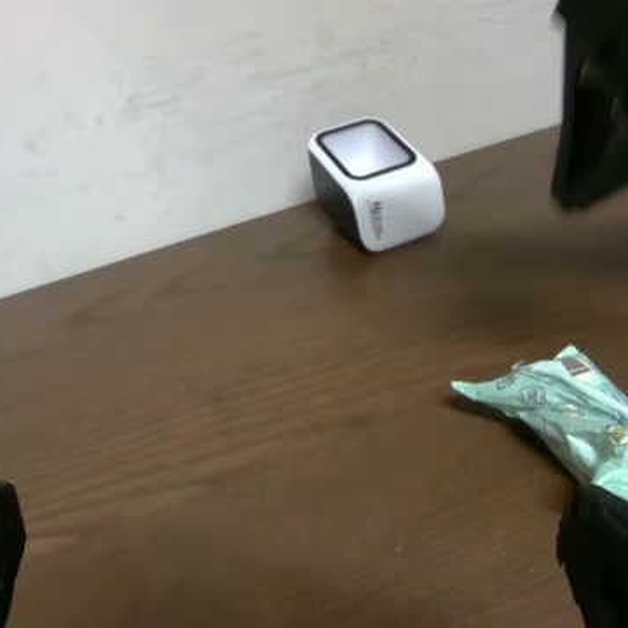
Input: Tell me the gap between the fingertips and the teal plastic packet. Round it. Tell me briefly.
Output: That's about 24 centimetres.
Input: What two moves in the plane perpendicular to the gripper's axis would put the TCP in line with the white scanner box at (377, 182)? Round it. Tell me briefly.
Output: You'd move 8 centimetres right and 4 centimetres down.
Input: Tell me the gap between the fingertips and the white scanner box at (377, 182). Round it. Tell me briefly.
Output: That's about 42 centimetres.
